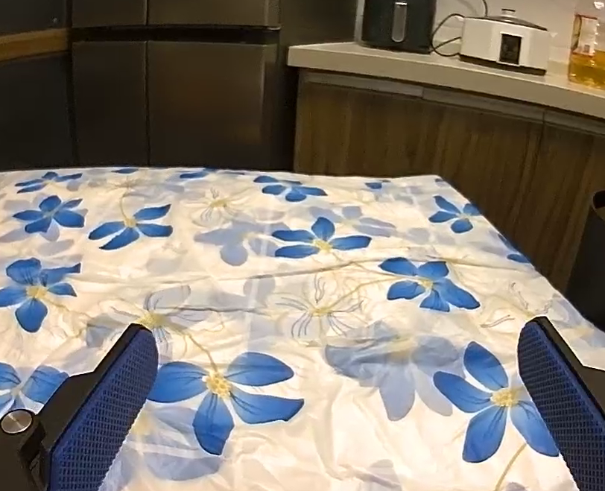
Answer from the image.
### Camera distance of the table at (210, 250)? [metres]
Approx. 0.449 m

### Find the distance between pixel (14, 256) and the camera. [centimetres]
Approx. 39.4 cm

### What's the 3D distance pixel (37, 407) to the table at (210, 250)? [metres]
Approx. 0.242 m

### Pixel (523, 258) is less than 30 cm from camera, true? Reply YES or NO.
NO

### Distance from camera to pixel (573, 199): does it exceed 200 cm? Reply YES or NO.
NO

